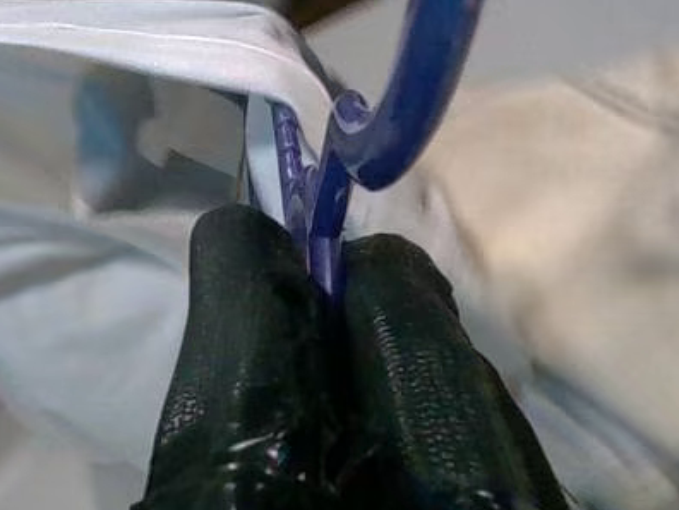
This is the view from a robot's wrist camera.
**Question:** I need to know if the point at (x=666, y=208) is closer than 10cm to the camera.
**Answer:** No

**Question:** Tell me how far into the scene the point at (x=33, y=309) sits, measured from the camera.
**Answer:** 25.1cm

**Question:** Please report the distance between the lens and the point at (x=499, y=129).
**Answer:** 31.7cm

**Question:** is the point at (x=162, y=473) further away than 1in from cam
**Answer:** Yes

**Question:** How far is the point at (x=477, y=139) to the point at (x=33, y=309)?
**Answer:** 20.0cm

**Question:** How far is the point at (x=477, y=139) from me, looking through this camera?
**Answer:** 31.7cm

